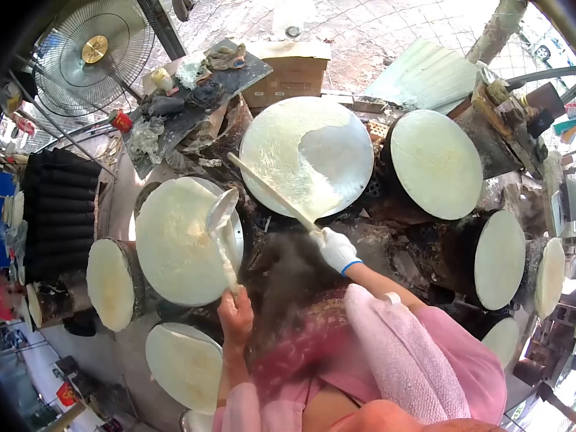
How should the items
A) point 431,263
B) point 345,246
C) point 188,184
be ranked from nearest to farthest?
point 345,246, point 188,184, point 431,263

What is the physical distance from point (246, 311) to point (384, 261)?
1.190 metres

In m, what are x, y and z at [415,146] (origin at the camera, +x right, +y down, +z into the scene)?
(0.393, -0.223, 0.584)

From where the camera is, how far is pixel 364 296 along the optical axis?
0.331 metres

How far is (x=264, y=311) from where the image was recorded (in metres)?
1.290

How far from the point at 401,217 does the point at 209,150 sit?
80.4 centimetres

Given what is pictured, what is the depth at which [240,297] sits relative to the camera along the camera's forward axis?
0.389m

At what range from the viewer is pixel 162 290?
1.949ft

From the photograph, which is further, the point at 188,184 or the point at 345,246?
the point at 188,184

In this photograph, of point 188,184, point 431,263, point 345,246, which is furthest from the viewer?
point 431,263

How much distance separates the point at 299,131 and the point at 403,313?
54.2cm

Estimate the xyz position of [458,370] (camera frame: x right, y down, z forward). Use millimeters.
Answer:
(185, 167, 142)

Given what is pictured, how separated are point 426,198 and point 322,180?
1.054 feet

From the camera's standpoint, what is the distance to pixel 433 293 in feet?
3.066

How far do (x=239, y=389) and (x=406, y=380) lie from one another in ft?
0.681

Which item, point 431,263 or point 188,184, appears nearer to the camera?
point 188,184

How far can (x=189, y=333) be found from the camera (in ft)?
1.899

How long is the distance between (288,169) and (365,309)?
0.427 m

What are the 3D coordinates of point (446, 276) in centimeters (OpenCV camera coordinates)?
(69.0, 25.5, 75.9)

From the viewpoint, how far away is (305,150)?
0.610 meters

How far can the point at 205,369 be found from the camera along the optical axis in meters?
0.562

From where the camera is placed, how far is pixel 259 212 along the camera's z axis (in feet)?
2.788
